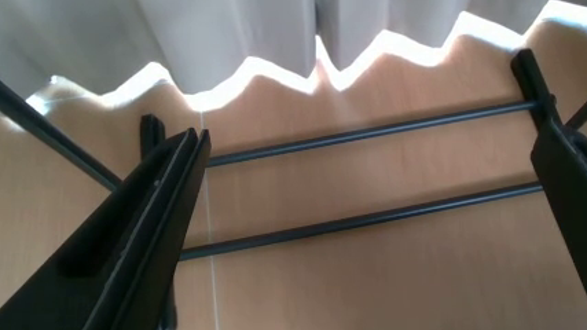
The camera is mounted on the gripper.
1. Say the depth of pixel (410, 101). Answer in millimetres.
889 mm
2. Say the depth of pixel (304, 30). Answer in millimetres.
789 mm
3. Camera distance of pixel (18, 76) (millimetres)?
903 mm
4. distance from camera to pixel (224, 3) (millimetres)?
770 mm
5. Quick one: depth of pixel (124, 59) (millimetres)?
886 mm
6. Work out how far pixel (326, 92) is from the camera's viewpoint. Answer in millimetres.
919 mm
